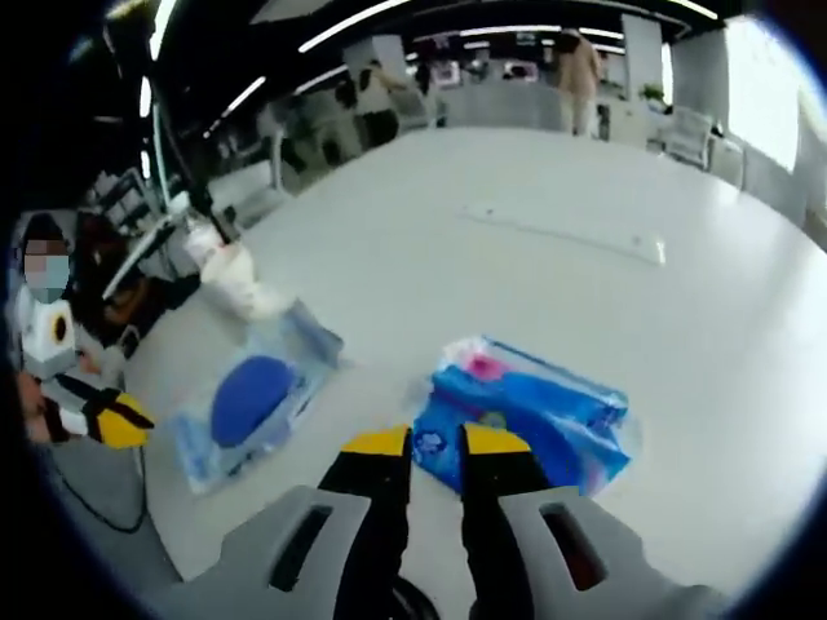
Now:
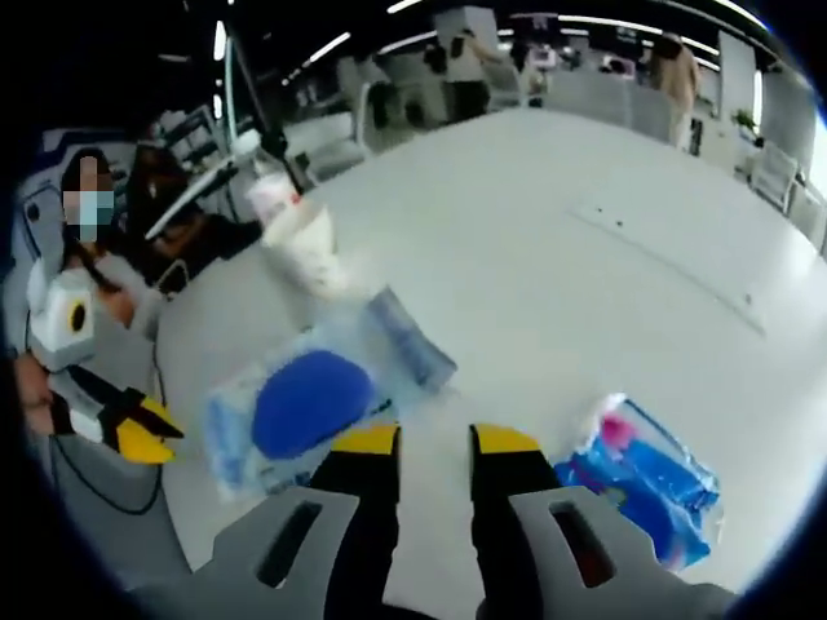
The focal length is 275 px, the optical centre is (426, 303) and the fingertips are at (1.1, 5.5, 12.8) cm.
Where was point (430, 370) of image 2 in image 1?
[328, 348]
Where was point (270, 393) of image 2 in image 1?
[221, 397]
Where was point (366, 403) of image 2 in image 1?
[288, 385]
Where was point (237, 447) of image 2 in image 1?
[202, 448]
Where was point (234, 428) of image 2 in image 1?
[198, 433]
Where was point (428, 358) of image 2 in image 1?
[325, 340]
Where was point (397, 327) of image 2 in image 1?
[304, 324]
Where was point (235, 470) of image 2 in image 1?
[202, 466]
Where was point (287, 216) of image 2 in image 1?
[217, 258]
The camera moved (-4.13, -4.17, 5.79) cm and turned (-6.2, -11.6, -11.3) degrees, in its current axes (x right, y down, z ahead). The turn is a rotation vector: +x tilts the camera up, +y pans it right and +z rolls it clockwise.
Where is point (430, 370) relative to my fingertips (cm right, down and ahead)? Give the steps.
Match in image 1: (328, 348)
Lens distortion: small
Corrected for the turn = (328, 348) rotated by (6.2, 11.6, 11.3) degrees = (384, 303)
Shift in y = 303 - 370 = -67 px
Pixels from centre = 303 - 303 = 0 px
Depth = (focal length · move down - pixels from centre · move ahead) / shift = (275 · (-4.17) - 0 · 5.79) / (-67) = (-1146.75 - 0) / (-67) = -1146.75 / (-67) = 17.1 cm
Right of the camera = (x - centre x) · depth / focal length = (430 - 426) · 17.1 / 275 = 0.2 cm
Down from the camera = (y - centre y) · depth / focal length = (370 - 303) · 17.1 / 275 = 4.2 cm
Offset = (right, down, depth) - fingertips = (0.2, 4.2, 17.1) - (1.1, 5.5, 12.8) = (-0.9, -1.3, 4.3) cm
If I closed now, would that point be between the fingertips? no
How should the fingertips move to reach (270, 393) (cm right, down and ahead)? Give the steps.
Match in image 1: (221, 397)
Lens distortion: large, but it has little effect on this depth
Corrected for the turn = (221, 397) rotated by (6.2, 11.6, 11.3) degrees = (291, 325)
Shift in y = 325 - 393 = -68 px
Pixels from centre = 325 - 303 = 22 px
Depth = (focal length · move down - pixels from centre · move ahead) / shift = (275 · (-4.17) - 22 · 5.79) / (-68) = (-1146.75 - 127.38) / (-68) = -1274.13 / (-68) = 18.7 cm
Right of the camera ≈ -12.5 cm
Down from the camera ≈ 7.3 cm
Offset = (right, down, depth) - fingertips = (-12.5, 7.3, 18.7) - (1.1, 5.5, 12.8) = (-13.6, 1.8, 5.9) cm
If I closed now, would that point be between the fingertips? no
